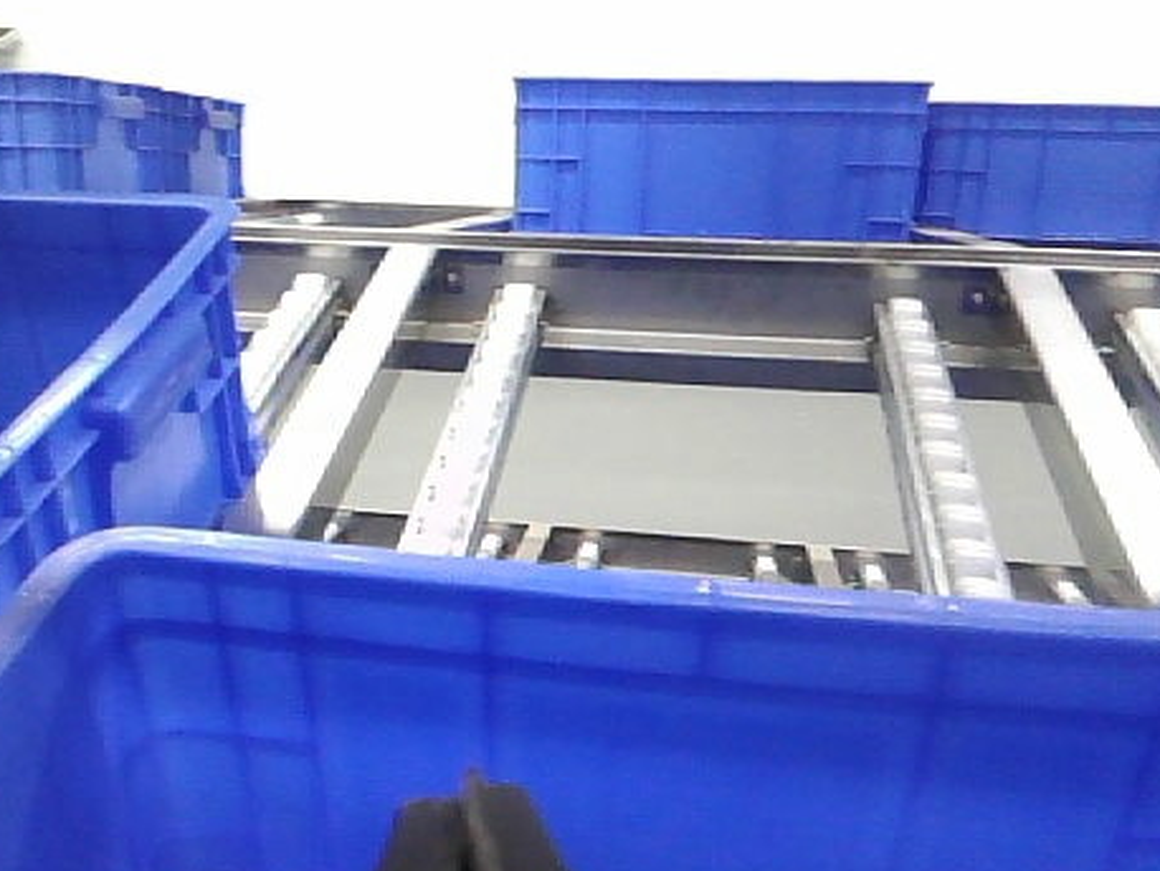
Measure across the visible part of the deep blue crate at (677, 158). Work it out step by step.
True span ≈ 42.8 cm
Opposite edges: (517, 157), (919, 162)
Span in pixels = sqrt((919 - 517)^2 + (162 - 157)^2) = 402 px
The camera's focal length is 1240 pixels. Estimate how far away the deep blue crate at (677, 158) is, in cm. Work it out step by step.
Distance = focal length * true span / span in pixels = 1240 * 42.8 / 402 = 132.0 cm
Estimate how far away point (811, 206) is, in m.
1.366
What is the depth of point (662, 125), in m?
1.363
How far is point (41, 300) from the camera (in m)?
0.752
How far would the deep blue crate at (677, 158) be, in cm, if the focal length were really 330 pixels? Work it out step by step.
Distance = focal length * true span / span in pixels = 330 * 42.8 / 402 = 35.1 cm
